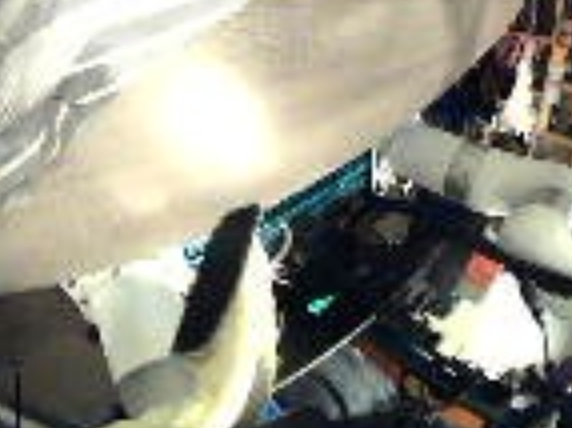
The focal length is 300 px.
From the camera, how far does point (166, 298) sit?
0.329 m

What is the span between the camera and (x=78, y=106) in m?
0.105

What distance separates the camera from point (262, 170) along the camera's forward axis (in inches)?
9.37

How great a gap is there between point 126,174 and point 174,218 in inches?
2.07

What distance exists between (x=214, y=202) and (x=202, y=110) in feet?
0.247

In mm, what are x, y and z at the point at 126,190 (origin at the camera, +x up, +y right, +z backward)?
(7, -96, -179)

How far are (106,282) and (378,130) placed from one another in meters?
0.322

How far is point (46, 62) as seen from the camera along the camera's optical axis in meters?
0.071

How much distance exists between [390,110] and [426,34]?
0.326ft

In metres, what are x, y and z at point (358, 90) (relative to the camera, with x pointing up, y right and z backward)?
(0.105, 0.067, -0.256)

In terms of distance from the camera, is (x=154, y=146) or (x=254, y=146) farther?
(x=254, y=146)

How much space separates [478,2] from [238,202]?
1.505ft

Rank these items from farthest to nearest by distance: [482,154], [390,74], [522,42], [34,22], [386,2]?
[522,42] > [482,154] > [390,74] > [386,2] > [34,22]

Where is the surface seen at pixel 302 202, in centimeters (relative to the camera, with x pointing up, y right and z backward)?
(1.7, 2.2, -45.8)

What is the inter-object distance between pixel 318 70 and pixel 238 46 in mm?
76

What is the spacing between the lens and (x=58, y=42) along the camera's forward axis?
0.070 meters

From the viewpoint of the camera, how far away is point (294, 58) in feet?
0.630

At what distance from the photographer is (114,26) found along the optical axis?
0.086 metres

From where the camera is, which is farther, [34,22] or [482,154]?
[482,154]

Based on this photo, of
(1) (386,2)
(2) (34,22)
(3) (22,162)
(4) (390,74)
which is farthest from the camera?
(4) (390,74)

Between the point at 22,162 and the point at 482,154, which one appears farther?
the point at 482,154

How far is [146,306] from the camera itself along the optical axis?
0.993 ft

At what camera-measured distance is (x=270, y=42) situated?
0.565ft
